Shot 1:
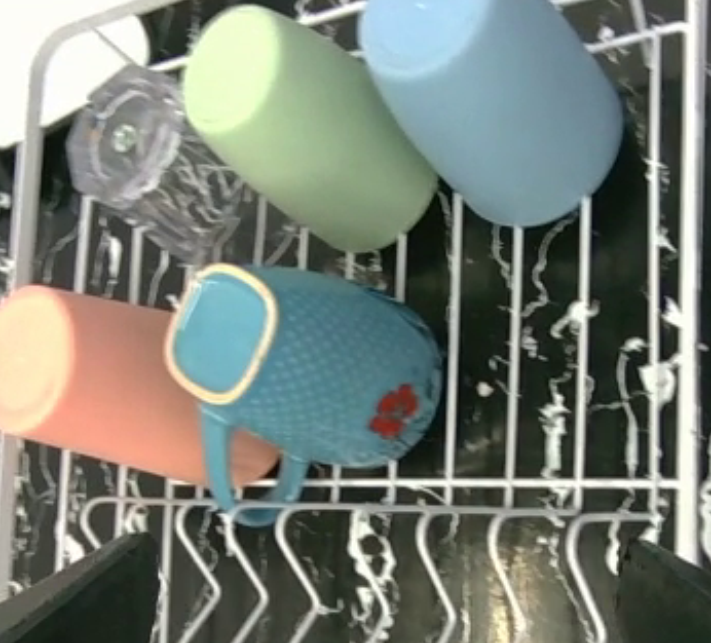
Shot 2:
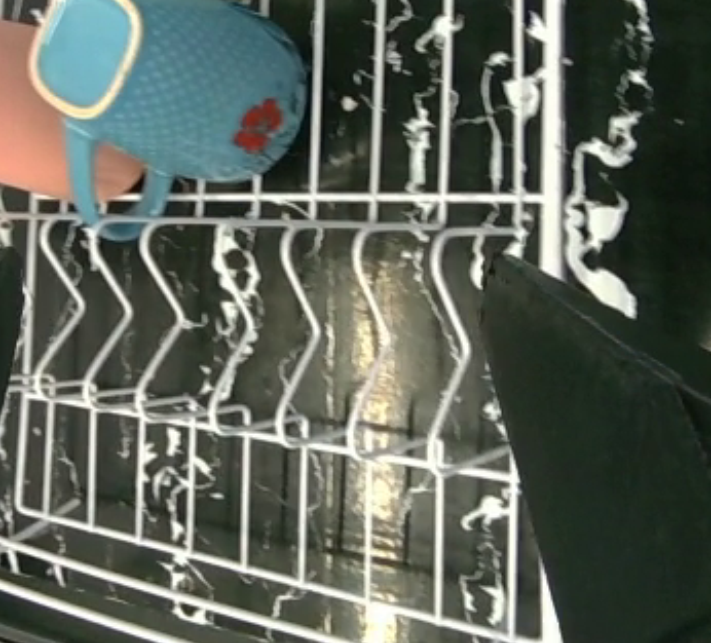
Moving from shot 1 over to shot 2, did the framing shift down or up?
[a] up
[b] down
[b] down
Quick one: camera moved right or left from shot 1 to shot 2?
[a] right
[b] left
[a] right
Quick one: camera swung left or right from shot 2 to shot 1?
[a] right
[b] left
[b] left
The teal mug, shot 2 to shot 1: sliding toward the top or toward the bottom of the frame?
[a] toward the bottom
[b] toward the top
[a] toward the bottom
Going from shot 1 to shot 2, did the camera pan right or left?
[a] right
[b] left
[a] right
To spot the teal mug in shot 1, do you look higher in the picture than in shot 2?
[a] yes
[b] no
[b] no
